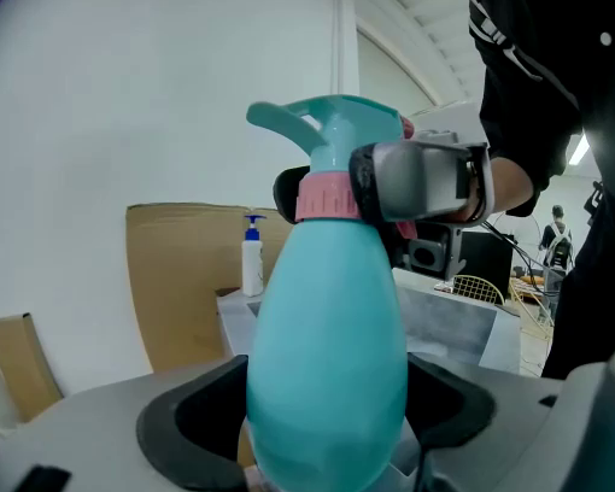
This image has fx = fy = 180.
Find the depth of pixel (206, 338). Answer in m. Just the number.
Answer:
0.402
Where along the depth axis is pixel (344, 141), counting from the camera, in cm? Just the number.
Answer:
7.1
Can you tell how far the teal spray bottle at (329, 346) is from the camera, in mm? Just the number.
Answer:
53
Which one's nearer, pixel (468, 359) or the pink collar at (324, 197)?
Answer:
pink collar at (324, 197)
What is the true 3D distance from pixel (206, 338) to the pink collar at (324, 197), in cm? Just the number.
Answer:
49.5
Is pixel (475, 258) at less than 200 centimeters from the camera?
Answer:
Yes
